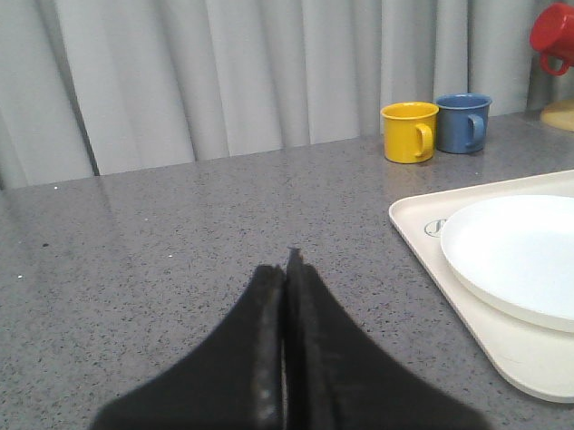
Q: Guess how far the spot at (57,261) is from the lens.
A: 19.5 in.
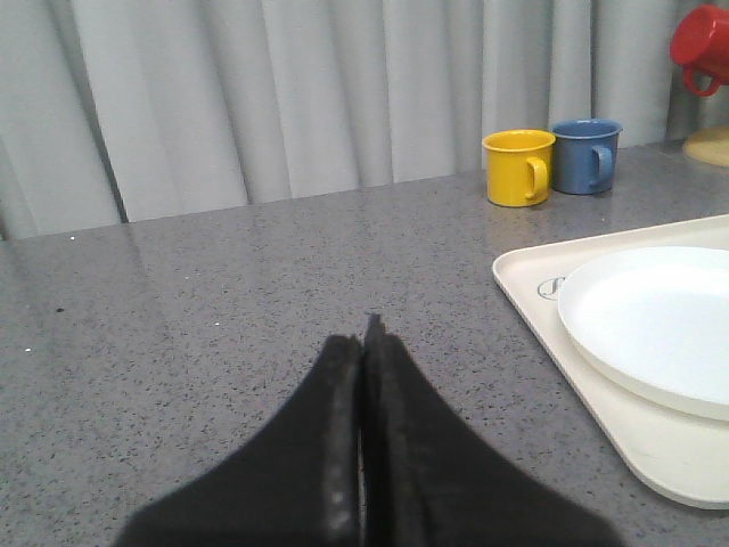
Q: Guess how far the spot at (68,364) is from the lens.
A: 17.6 in.
